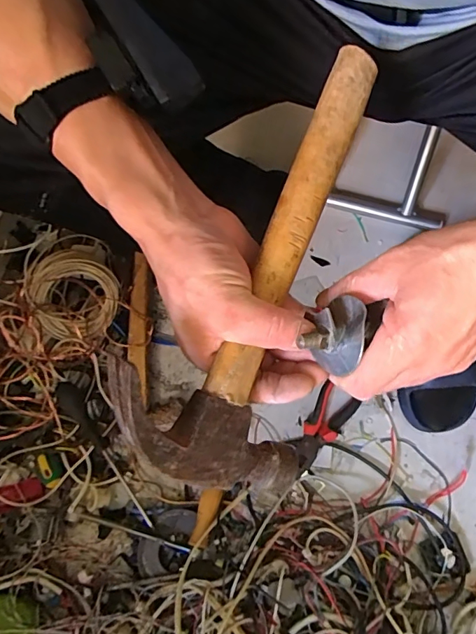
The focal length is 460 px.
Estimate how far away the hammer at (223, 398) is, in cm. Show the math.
Edges: (376, 71), (116, 419)
Actual size parallel to the image plane ~ 25.9 cm
Size in the image = sqrt((376 - 116)**2 + (419 - 71)**2) = 434 px
Depth = focal length * actual size / size in the image = 460 * 25.9 / 434 = 27.5 cm
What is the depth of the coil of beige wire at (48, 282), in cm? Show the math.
Edges: (35, 261), (117, 313)
Actual size parallel to the image plane ~ 13.3 cm
Size in the image = sqrt((117 - 35)**2 + (313 - 261)**2) = 97 px
Depth = focal length * actual size / size in the image = 460 * 13.3 / 97 = 63.1 cm
